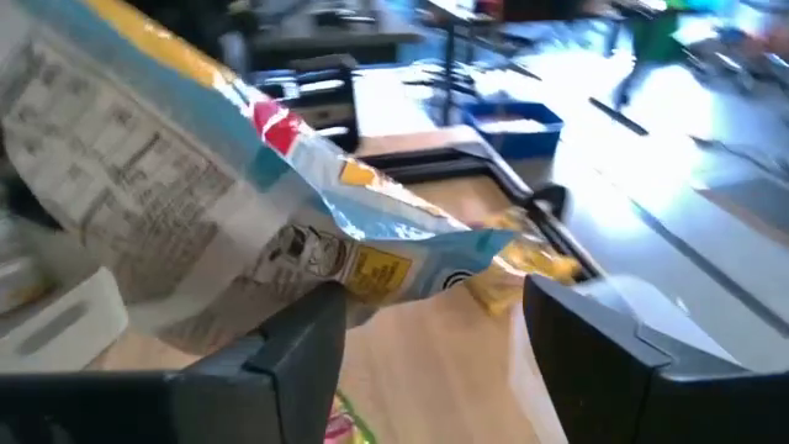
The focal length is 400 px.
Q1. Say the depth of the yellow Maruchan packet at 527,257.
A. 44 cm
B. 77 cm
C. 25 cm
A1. A

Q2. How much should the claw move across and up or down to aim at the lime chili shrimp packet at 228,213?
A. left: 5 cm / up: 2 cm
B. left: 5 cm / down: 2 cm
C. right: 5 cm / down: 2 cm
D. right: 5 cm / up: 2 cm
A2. A

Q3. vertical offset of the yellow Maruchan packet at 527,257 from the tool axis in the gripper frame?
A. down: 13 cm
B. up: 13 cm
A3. A

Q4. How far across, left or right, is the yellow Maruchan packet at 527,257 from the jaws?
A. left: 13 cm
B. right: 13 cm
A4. B

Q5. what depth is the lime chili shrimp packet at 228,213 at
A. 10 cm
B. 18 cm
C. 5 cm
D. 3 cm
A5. A

